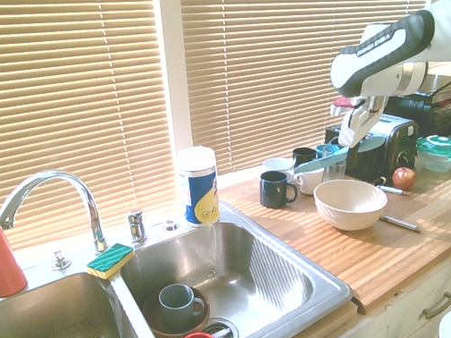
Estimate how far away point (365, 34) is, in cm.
73.9
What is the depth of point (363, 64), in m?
0.61
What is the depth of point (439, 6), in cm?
48.4
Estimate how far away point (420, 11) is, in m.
0.50
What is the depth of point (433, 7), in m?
0.49
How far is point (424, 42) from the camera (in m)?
0.50
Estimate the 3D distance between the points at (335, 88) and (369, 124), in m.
0.20
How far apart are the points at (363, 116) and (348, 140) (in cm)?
6.3
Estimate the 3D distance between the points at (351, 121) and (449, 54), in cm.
28.2
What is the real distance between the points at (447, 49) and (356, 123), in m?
0.29
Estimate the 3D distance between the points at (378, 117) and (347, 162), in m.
0.13
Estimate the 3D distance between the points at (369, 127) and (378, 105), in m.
0.08
